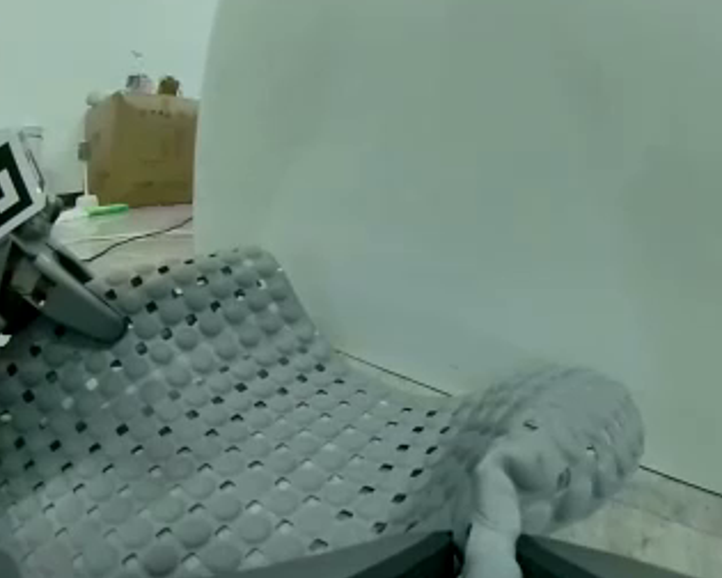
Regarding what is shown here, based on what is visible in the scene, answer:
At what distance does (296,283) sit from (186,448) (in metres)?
0.23

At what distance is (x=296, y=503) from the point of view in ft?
0.62

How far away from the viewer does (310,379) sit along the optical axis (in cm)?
35.7

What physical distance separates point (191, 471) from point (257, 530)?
12.2cm

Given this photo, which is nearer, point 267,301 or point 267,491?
point 267,491

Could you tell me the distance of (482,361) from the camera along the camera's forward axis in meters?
0.31

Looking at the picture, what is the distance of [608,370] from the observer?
0.766 feet

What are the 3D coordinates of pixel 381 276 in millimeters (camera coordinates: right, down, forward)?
(21, -13, 372)

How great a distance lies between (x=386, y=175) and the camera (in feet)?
1.15

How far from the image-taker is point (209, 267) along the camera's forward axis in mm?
371

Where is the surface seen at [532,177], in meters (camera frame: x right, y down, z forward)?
(0.132, -0.096, 0.259)

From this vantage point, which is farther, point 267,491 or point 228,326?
point 228,326

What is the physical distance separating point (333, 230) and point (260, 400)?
0.636ft

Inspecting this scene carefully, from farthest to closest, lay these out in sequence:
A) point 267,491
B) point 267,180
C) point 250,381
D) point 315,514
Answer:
point 267,180 > point 250,381 > point 267,491 > point 315,514

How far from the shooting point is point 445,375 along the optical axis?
0.34 meters

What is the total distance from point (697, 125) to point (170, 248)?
3.343 ft

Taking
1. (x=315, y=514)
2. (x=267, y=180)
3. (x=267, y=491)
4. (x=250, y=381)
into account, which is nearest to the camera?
(x=315, y=514)

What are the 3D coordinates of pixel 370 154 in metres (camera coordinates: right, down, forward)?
(0.005, -0.135, 0.359)

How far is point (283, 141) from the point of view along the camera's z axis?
438 mm

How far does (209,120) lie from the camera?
53.9 cm

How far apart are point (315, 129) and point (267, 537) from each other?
0.39 meters

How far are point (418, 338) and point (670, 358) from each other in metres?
0.24

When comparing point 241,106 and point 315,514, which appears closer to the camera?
point 315,514
